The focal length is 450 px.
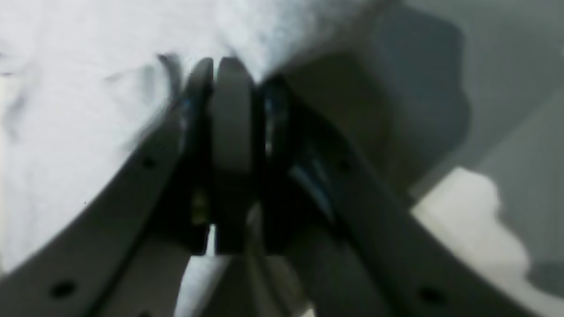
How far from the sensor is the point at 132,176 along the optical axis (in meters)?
0.08

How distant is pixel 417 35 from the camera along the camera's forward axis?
16.4 cm

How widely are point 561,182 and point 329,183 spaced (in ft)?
0.36

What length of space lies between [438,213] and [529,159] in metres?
0.04

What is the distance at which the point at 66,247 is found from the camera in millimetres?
62

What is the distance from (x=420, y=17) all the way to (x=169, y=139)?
0.370ft

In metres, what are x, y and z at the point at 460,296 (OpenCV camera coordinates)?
(0.022, 0.017, 0.060)

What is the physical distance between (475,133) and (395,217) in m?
0.10

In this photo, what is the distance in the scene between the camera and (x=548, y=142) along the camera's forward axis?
0.15m

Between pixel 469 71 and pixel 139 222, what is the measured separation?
0.427ft

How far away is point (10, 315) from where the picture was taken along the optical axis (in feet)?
0.17

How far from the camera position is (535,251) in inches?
6.50

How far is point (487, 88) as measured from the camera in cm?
15.6

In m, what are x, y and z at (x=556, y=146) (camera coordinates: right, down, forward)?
(0.087, -0.004, 0.151)

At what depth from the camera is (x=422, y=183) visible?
0.18 m

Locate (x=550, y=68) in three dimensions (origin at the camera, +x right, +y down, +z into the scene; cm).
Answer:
(8.3, -2.8, 14.5)

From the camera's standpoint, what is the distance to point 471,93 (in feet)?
0.52

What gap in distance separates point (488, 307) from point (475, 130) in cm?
11.6
